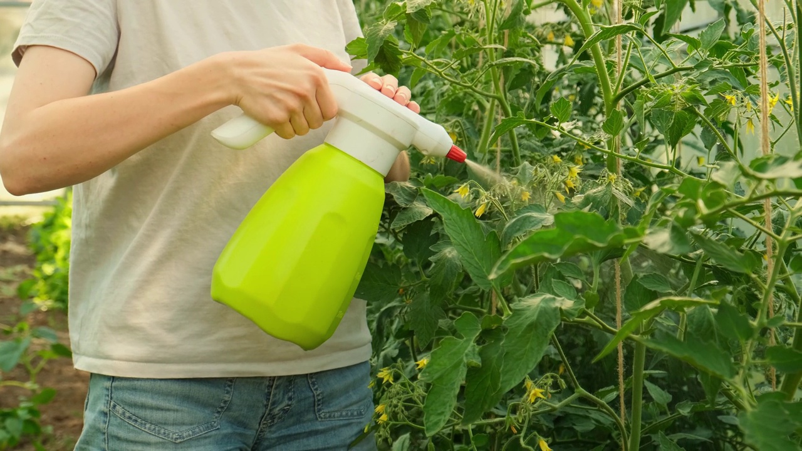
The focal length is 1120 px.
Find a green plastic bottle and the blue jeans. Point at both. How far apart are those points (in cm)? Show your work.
Green plastic bottle: at (319, 214), depth ≈ 119.4 cm
Blue jeans: at (229, 413), depth ≈ 131.6 cm
Offset across the image ≈ 25.9 cm
Depth offset = 131.6 − 119.4 = 12.2 cm
Total distance = √(offset across the image² + depth offset²) = √(25.9² + 12.2²) = 28.6 cm
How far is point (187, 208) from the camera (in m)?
1.30
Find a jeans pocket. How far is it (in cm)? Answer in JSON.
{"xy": [171, 404], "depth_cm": 127.8}
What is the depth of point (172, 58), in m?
1.30
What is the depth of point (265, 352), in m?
1.33
